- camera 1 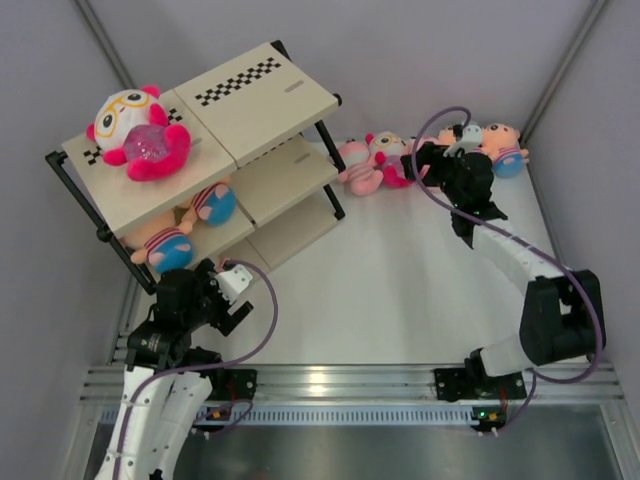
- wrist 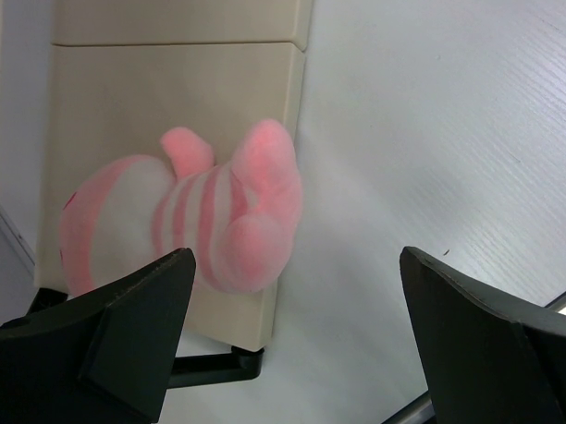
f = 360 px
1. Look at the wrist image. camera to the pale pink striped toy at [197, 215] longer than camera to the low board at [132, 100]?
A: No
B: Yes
A
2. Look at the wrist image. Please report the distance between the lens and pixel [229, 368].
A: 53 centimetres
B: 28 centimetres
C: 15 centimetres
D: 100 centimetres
B
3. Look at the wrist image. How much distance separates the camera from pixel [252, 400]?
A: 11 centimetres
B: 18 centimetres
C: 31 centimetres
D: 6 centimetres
C
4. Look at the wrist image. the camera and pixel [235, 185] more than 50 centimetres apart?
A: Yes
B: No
B
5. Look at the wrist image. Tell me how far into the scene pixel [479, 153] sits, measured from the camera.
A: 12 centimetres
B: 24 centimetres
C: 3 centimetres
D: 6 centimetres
B
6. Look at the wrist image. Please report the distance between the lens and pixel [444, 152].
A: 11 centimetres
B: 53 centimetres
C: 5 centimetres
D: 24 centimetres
D
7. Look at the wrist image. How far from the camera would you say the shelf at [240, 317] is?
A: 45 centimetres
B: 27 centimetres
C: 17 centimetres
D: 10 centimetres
B
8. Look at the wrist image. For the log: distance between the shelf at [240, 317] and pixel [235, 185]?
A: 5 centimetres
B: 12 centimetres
B
